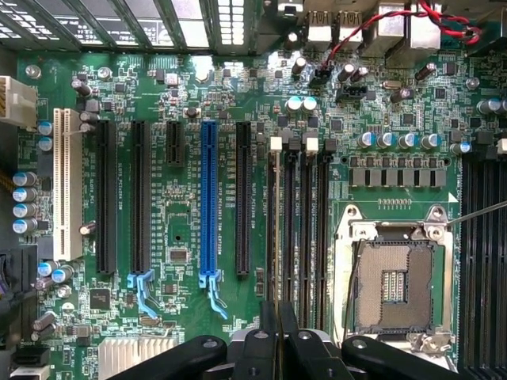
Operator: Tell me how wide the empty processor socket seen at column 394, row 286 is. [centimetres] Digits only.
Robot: 5
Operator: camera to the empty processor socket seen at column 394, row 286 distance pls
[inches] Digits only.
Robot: 8
